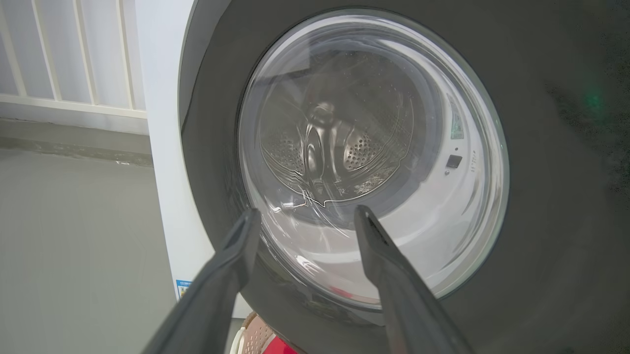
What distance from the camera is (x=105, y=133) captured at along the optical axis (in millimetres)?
1100

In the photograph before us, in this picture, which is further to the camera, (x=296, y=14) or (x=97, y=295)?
(x=97, y=295)

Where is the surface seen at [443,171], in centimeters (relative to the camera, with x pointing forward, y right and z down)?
(40.2, 21.6, 0.0)

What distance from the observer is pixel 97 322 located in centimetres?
49.3

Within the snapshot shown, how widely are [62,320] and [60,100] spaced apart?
97.7cm

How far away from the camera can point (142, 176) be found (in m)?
1.033

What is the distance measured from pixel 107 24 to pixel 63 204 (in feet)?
2.233

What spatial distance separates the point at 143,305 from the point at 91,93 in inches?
37.06

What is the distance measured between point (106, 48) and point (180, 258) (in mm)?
967

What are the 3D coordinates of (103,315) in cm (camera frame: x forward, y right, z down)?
(50.7, -46.4, 31.7)

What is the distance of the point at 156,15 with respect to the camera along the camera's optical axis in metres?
0.270

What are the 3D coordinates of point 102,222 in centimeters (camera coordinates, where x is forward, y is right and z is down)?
(76.8, -69.4, 16.6)

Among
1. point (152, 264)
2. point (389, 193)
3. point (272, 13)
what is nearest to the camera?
point (272, 13)

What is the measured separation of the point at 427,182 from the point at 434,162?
0.119 feet

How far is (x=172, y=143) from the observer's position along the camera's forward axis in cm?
34.6

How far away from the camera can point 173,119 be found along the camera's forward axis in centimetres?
33.0

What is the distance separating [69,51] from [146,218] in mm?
759

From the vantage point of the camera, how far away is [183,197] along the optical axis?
0.388m

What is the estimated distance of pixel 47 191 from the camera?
0.862 metres

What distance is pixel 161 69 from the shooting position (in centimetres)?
29.9

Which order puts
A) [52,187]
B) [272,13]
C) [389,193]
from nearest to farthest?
1. [272,13]
2. [389,193]
3. [52,187]

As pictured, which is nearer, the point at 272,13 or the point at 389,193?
the point at 272,13

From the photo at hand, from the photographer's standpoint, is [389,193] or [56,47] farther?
[56,47]
